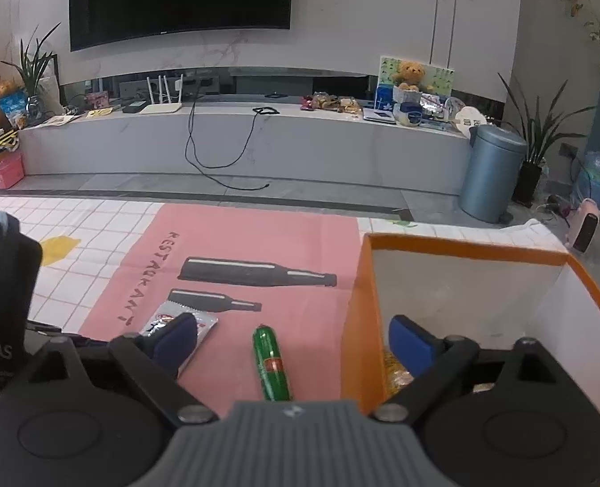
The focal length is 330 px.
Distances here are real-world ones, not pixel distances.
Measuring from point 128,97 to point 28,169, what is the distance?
0.798 metres

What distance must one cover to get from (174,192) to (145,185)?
17.8cm

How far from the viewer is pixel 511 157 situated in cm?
112.8

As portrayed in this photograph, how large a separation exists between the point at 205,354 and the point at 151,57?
5.534 feet

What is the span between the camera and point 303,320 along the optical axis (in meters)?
0.309

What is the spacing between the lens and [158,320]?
292 millimetres

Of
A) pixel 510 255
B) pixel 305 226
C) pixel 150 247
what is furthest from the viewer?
pixel 305 226

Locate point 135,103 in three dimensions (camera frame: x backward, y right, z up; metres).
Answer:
(-1.436, -0.831, 0.710)

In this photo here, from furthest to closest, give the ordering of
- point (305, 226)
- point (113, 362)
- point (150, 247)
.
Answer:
1. point (305, 226)
2. point (150, 247)
3. point (113, 362)

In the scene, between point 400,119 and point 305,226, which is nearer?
point 305,226

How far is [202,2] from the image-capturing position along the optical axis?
45.76 inches

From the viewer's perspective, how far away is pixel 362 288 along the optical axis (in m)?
0.222

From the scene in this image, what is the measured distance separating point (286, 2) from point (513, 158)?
1157 mm

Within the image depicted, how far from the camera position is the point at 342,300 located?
13.09 inches

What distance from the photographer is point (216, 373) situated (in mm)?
255

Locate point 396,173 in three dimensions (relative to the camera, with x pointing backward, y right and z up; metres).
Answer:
(-1.440, 0.434, 0.313)

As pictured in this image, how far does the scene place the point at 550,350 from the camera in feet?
0.796

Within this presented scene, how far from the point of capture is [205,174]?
1490mm

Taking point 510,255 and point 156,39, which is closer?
point 510,255

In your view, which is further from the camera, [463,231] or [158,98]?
[158,98]

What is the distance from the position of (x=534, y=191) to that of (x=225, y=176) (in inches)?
63.06

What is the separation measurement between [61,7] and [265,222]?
1989 mm

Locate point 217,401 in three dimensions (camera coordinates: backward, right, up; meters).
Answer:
(-0.233, -0.064, -0.123)
